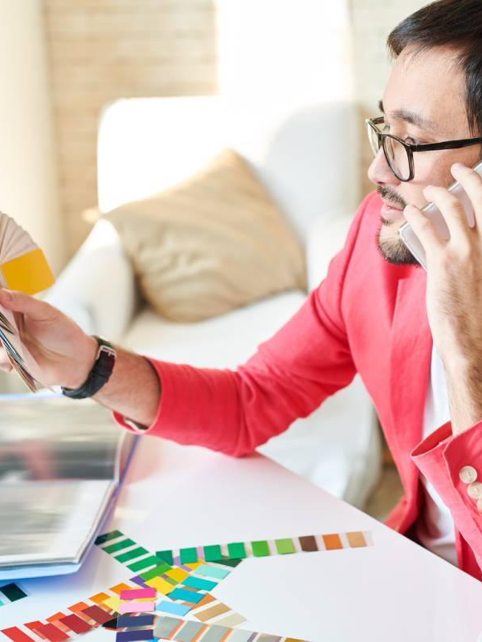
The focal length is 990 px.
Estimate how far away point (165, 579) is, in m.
0.98
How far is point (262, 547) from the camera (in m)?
1.03
